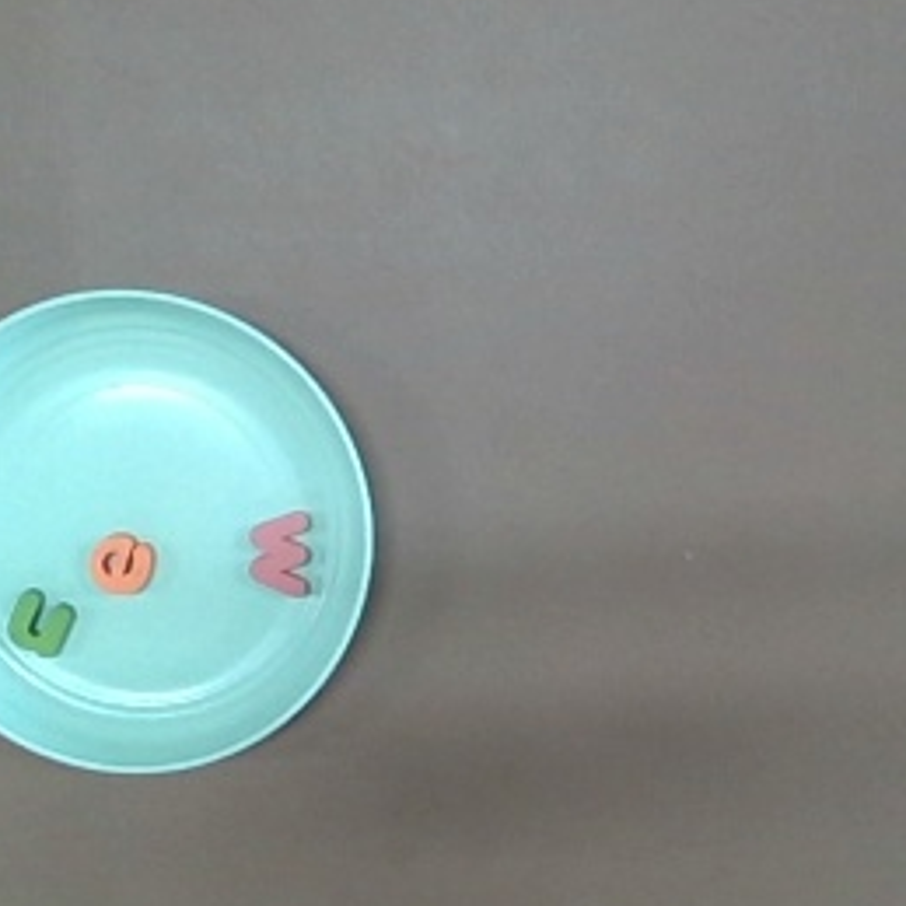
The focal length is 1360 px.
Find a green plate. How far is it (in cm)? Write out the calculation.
Position in the image: (131, 418)
Edge pixels: (127, 292), (127, 771)
Apparent size = 771 - 292 = 479 px
Physical size ≈ 19.8 cm
Depth = focal length × physical size / apparent size = 1360 × 19.8 / 479 = 56.2 cm
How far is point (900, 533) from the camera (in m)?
0.567
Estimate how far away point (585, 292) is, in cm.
55.6
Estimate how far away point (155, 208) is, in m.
0.555
